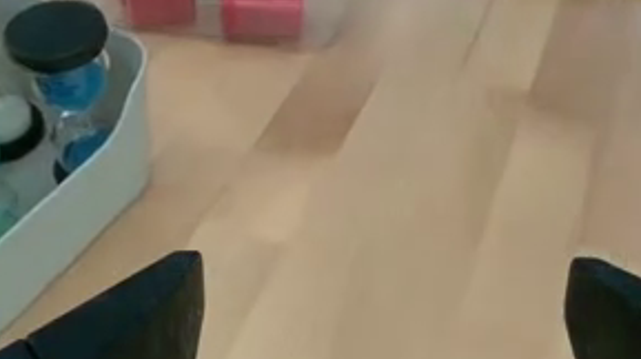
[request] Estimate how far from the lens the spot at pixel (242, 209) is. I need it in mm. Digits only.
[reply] 392
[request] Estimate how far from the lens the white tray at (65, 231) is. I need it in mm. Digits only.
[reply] 344
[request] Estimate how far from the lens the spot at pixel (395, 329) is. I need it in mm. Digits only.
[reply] 347
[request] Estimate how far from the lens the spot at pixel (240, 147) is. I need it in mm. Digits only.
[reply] 423
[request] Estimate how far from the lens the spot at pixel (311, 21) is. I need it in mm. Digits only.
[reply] 474
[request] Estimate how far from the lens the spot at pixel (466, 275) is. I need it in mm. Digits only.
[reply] 368
